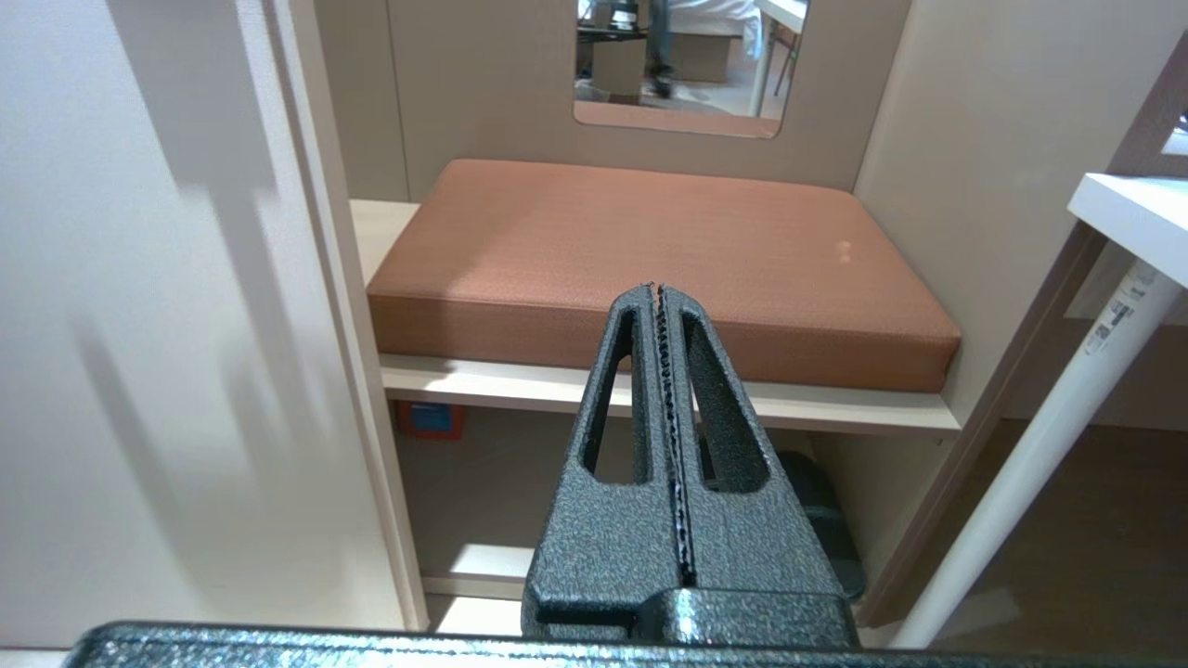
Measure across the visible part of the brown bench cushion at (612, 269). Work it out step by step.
Real size ≈ 66.7 cm
Edge pixels: (388, 252), (929, 293)
Size in the image = √((929 - 388)² + (293 - 252)²) = 543 px
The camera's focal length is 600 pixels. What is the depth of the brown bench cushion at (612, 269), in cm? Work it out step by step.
Distance = focal length × real size / size in the image = 600 × 66.7 / 543 = 73.7 cm
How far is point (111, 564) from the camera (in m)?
0.693
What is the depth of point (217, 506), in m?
0.635
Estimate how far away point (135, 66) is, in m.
0.391
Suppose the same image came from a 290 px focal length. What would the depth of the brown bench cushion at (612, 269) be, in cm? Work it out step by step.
Distance = focal length × real size / size in the image = 290 × 66.7 / 543 = 35.6 cm
